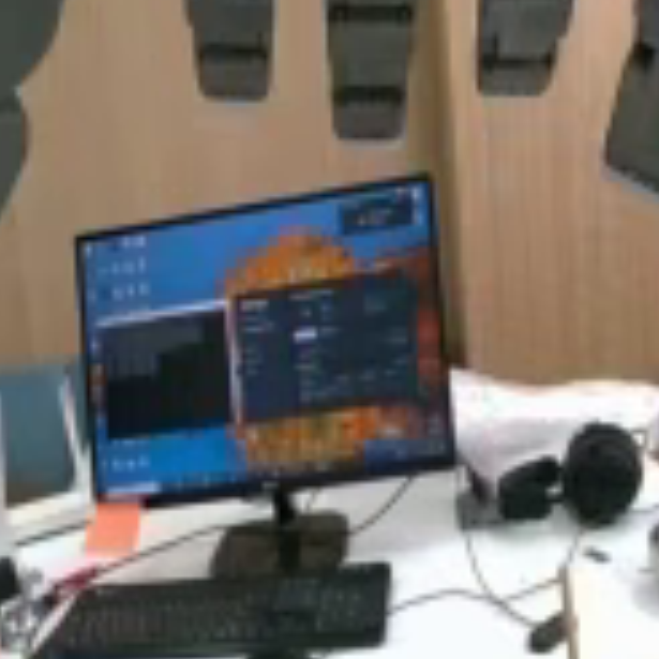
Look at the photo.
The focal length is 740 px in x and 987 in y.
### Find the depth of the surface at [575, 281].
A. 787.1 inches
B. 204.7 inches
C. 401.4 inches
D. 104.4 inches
D.

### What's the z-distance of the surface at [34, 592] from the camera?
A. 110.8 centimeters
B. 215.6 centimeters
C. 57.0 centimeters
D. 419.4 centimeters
A.

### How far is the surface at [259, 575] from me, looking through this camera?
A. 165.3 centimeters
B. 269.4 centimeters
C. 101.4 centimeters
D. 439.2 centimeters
C.

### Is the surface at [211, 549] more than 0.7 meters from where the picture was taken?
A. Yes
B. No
A.

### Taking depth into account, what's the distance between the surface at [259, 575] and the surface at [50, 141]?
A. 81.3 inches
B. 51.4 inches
A.

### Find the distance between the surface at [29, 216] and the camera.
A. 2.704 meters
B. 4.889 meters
A.

